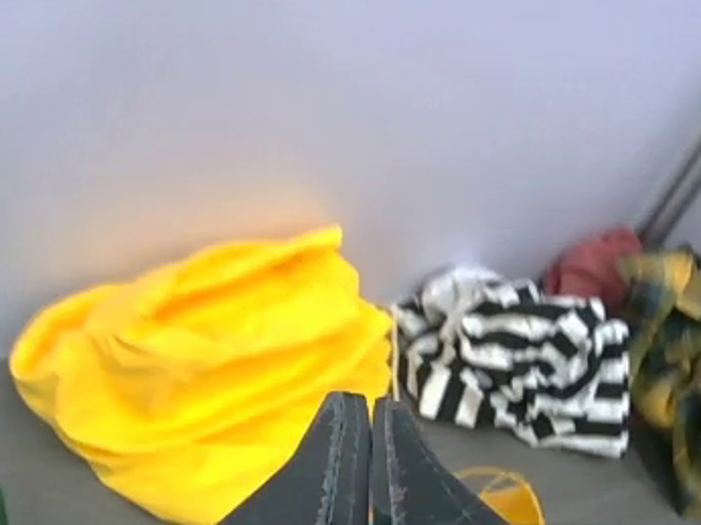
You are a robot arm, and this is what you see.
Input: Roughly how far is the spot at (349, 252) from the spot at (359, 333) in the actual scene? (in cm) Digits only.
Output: 10.0
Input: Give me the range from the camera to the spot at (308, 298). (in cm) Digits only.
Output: 67.0
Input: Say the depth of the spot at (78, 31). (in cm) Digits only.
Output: 51.5
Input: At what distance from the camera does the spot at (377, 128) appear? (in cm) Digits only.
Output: 66.9
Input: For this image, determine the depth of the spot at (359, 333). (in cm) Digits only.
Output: 69.5
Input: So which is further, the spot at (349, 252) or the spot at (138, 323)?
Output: spot at (349, 252)
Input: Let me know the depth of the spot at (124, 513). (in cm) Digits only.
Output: 61.8
